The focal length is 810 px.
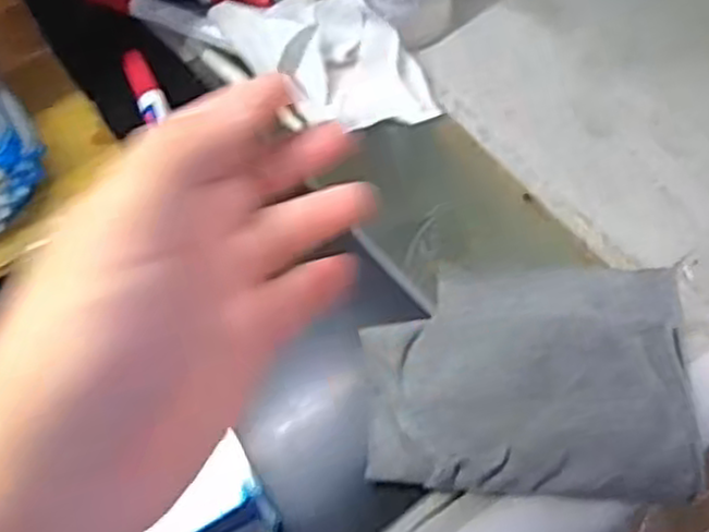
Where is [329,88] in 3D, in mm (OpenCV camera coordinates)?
(-16, -115, 524)

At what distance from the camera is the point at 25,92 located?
0.537 m

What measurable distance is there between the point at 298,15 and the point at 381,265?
0.197m

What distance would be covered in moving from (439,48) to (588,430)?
28.0cm

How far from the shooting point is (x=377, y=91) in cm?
52.2

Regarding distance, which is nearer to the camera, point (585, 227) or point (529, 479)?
point (529, 479)

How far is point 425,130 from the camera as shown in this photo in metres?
0.513

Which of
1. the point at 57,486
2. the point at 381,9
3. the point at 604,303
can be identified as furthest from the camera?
the point at 381,9

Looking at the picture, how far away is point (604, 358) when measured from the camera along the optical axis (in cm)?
41.4

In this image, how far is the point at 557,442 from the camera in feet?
1.287

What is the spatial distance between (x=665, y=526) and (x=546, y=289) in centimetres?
71.4

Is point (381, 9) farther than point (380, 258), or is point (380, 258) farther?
point (381, 9)

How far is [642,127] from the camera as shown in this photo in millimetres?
495

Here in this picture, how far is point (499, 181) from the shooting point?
19.46 inches

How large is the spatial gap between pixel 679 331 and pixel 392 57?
24.6 centimetres

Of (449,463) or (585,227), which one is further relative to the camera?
(585,227)

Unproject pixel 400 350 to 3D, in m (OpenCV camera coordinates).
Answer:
(0.024, 0.044, 0.424)

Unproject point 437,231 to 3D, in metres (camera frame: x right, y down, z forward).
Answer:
(0.050, -0.021, 0.481)

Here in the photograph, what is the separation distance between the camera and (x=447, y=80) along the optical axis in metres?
0.533

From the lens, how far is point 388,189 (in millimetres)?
491

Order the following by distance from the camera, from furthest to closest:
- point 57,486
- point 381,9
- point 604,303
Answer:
1. point 381,9
2. point 604,303
3. point 57,486

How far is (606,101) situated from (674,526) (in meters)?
0.722

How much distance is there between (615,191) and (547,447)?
172 mm
